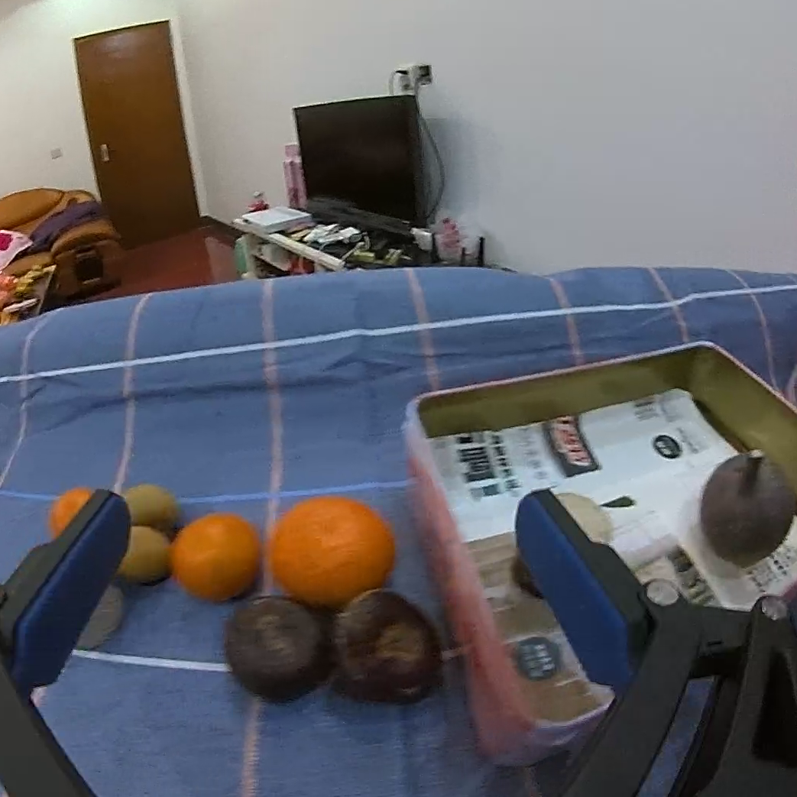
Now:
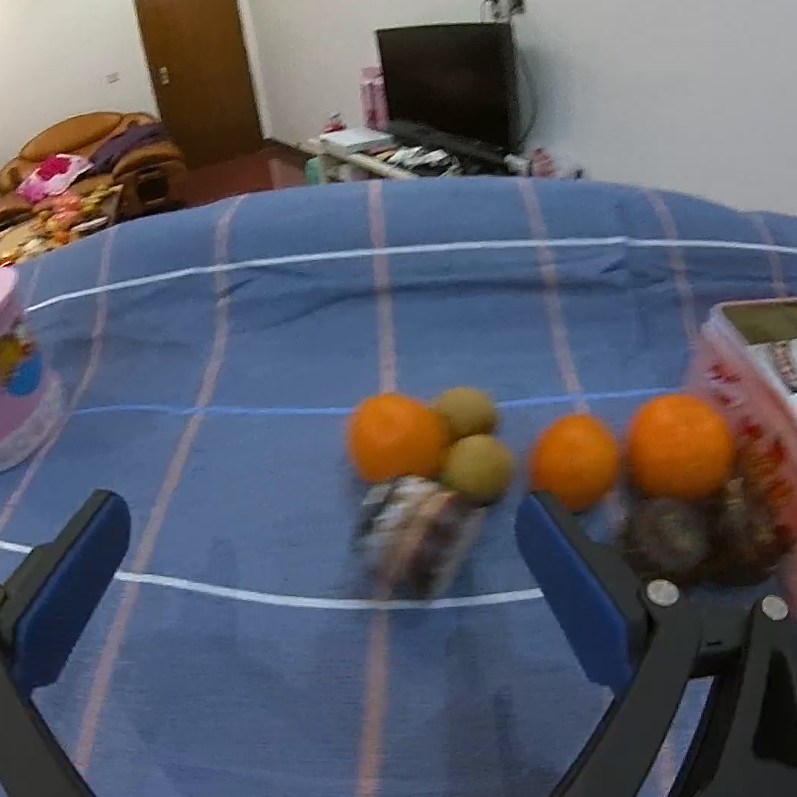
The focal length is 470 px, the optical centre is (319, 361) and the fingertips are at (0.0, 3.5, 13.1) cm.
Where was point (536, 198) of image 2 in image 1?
[272, 301]
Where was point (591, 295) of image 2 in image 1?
[318, 391]
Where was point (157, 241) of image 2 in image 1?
out of view
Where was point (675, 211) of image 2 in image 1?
[433, 291]
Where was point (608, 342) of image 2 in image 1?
[333, 437]
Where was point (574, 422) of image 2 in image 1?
[217, 521]
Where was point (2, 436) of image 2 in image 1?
out of view
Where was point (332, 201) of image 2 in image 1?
[109, 318]
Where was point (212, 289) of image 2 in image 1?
[19, 395]
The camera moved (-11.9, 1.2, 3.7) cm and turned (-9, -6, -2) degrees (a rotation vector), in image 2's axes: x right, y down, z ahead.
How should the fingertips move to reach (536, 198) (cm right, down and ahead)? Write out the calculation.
Same point in image 1: (272, 301)
Lens distortion: too large to triangulate
Depth ≈ 23.5 cm
Right of the camera ≈ 12.4 cm
Down from the camera ≈ -9.3 cm
Offset = (right, down, depth) - fingertips = (12.4, -9.3, 23.5) - (0.0, 3.5, 13.1) = (12.4, -12.8, 10.4) cm
Would closing now pinch that exact spot? no
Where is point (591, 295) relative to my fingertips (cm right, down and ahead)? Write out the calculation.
Same point in image 1: (318, 391)
Lens distortion: too large to triangulate
Depth ≈ 21.7 cm
Right of the camera ≈ 14.4 cm
Down from the camera ≈ -3.5 cm
Offset = (right, down, depth) - fingertips = (14.4, -3.5, 21.7) - (0.0, 3.5, 13.1) = (14.4, -7.0, 8.6) cm
Would closing now pinch that exact spot? no
